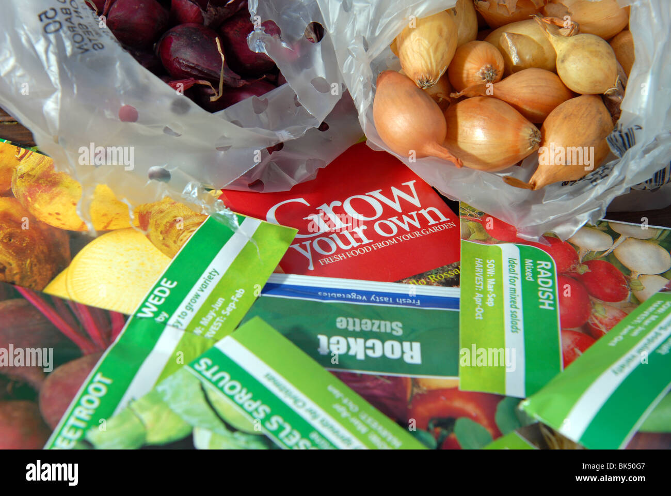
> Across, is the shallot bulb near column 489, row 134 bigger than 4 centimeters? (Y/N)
N
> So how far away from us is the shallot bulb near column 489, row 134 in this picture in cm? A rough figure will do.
20
